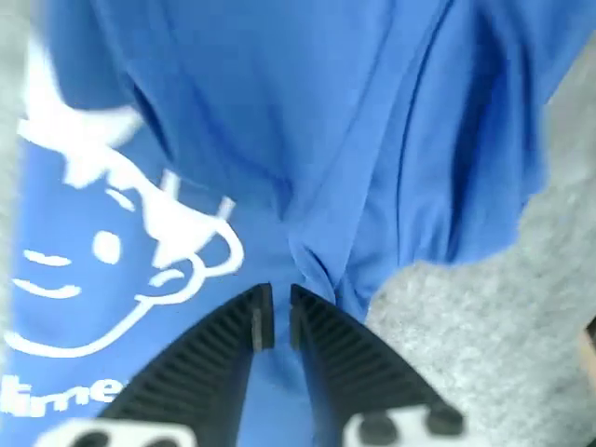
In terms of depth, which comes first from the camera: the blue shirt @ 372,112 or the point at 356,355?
the point at 356,355
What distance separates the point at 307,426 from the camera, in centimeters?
~20.7 centimeters
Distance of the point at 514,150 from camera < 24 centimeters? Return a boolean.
true
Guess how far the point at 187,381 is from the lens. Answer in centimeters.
~9.0 centimeters
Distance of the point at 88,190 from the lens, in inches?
~5.9 inches
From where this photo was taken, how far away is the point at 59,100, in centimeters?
~13.2 centimeters
